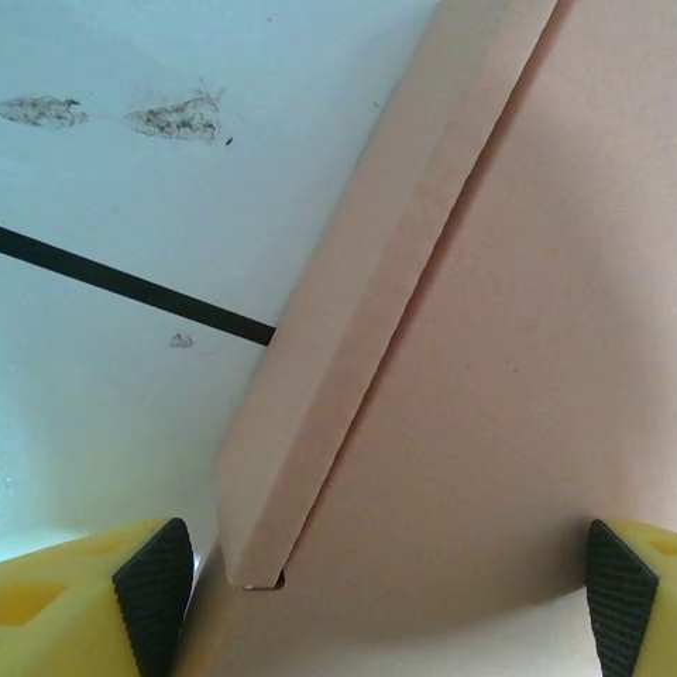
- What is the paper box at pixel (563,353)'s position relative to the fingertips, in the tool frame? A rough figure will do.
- 3 cm to the right, 3 cm up and 1 cm forward, relative to the hand.
